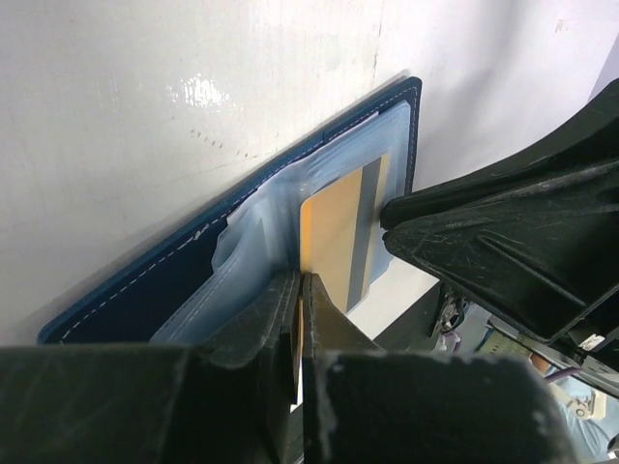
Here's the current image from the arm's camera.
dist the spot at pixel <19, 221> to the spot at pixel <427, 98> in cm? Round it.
17 cm.
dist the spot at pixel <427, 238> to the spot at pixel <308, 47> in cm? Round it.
8 cm.
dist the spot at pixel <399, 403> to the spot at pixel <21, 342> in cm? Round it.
10 cm.
